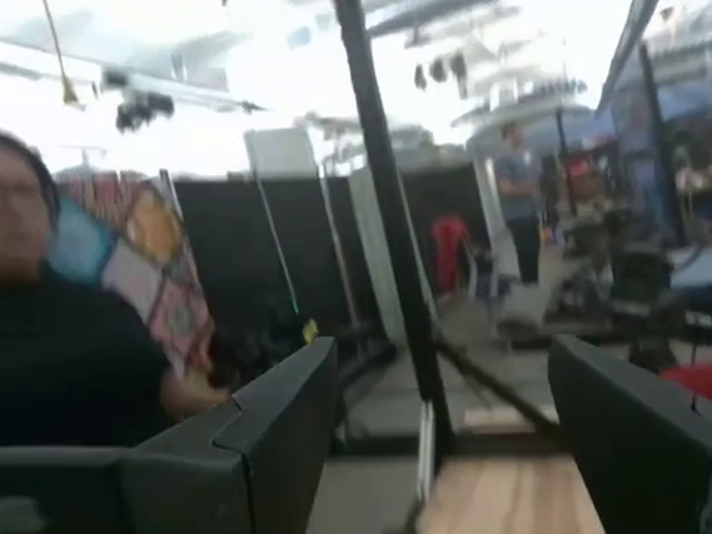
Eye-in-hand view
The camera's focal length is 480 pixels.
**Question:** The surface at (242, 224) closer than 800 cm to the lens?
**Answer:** yes

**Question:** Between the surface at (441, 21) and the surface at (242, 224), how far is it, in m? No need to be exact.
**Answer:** 2.08 m

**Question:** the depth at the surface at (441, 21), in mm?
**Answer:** 3532 mm

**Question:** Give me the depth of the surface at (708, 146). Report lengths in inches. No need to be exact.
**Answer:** 111 in

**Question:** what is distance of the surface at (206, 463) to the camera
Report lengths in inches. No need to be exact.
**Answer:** 2 in

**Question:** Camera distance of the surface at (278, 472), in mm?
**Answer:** 70 mm

